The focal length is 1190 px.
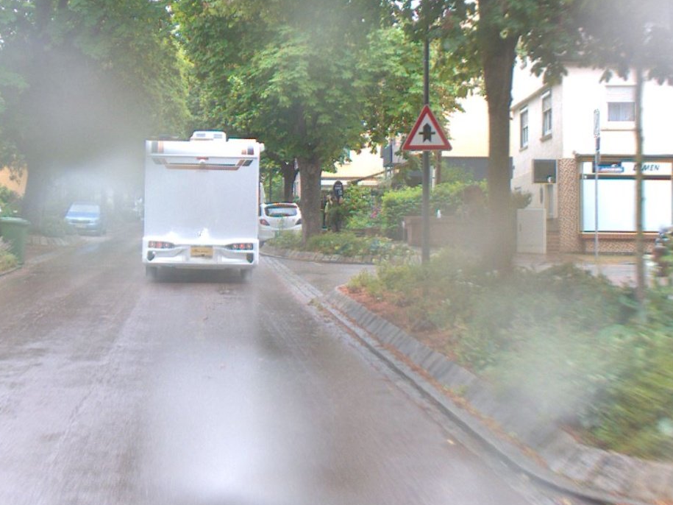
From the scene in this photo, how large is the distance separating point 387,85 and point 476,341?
2270 cm

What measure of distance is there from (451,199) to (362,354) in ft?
103

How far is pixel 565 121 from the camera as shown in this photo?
35.6 meters

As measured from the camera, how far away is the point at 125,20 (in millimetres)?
35990

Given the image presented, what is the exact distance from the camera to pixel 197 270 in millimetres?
22286

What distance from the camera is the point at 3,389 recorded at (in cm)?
955

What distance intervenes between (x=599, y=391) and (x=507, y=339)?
2.85 m

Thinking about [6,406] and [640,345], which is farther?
[6,406]

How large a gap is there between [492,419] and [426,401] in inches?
39.7

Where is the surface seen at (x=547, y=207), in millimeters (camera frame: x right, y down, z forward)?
(6562, -1342, 37914)

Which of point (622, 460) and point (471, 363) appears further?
point (471, 363)

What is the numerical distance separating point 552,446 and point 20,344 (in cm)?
676

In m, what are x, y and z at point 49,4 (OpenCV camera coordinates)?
(-9.42, -7.76, 38.15)

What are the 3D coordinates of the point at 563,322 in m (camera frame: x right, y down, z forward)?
(1.76, 0.51, 9.49)

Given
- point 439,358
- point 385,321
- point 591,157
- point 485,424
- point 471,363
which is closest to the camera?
point 485,424

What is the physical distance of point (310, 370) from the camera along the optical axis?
11055 millimetres

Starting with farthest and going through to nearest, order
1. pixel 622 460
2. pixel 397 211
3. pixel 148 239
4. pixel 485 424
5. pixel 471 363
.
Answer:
pixel 397 211 > pixel 148 239 > pixel 471 363 > pixel 485 424 > pixel 622 460

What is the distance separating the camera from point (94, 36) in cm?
3569

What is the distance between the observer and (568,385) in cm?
771

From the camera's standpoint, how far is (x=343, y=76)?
30065 millimetres

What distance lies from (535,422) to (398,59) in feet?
74.5

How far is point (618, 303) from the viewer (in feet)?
38.1
